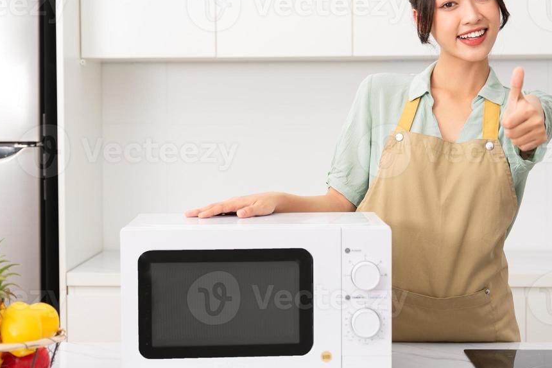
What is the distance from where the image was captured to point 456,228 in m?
1.46

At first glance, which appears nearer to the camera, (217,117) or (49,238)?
(49,238)

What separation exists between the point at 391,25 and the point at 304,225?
4.66 feet

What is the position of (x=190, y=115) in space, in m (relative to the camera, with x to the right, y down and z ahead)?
(-0.28, -0.23, 2.77)

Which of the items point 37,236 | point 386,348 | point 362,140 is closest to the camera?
point 386,348

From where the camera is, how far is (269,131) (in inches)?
109

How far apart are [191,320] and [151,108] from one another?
171 centimetres

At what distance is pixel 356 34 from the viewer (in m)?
2.43

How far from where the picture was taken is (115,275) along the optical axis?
2.27 m

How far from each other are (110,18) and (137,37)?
0.31 ft

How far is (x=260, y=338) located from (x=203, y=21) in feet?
4.83

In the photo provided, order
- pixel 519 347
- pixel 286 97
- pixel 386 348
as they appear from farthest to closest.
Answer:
pixel 286 97 > pixel 519 347 > pixel 386 348

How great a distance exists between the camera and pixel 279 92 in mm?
2768

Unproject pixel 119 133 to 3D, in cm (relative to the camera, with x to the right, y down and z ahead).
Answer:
(-52, -17, 277)

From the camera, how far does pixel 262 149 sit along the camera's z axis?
2.78 m

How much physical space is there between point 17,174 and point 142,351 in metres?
1.26

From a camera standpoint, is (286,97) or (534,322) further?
(286,97)

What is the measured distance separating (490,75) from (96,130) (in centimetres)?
152

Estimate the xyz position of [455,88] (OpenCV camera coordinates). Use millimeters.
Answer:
(326, -173, 1529)

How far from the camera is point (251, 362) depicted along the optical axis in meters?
1.12

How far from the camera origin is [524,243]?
9.09 ft

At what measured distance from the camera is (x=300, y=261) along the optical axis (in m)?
1.14

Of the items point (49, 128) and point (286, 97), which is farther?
point (286, 97)
